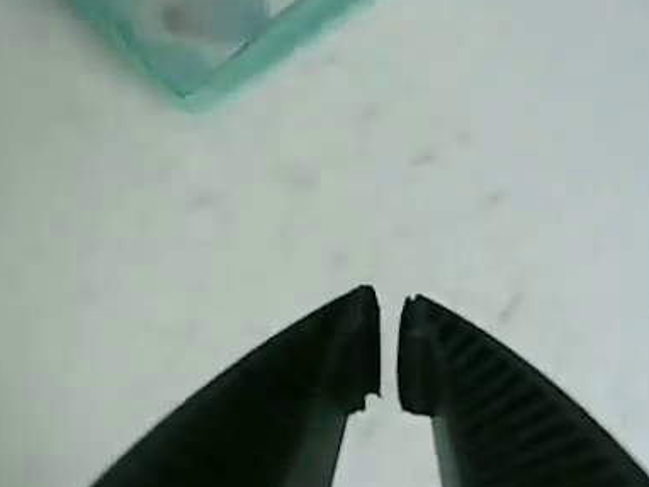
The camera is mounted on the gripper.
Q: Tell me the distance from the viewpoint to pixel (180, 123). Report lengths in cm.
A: roughly 29.9cm
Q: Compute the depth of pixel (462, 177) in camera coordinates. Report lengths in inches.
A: roughly 13.2in
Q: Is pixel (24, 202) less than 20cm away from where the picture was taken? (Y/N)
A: N
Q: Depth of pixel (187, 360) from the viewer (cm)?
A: roughly 29.1cm
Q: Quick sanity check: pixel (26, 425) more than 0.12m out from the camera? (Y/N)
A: Y
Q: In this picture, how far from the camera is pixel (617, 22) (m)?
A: roughly 0.372m
